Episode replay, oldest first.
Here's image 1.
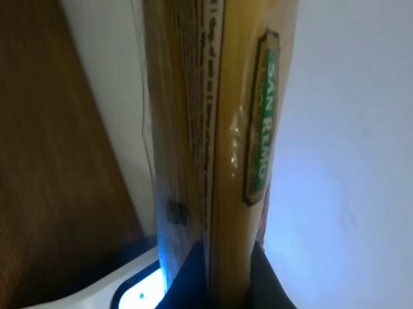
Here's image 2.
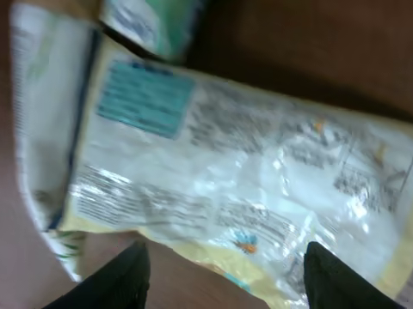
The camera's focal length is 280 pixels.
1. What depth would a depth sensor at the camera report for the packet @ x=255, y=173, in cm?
approx. 13.8cm
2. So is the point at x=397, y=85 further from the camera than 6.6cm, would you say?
yes
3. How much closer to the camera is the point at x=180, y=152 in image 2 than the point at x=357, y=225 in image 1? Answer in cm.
7.3cm
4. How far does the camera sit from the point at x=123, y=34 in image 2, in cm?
approx. 17.0cm
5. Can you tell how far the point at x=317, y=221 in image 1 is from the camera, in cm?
approx. 23.2cm
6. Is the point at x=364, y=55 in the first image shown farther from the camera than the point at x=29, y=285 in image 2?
no
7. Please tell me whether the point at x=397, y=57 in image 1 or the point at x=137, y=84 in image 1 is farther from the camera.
the point at x=137, y=84 in image 1
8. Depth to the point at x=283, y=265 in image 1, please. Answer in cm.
approx. 25.3cm
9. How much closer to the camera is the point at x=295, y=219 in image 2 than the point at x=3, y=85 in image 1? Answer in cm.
8.7cm
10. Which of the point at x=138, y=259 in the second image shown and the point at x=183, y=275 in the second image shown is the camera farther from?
the point at x=183, y=275 in the second image shown
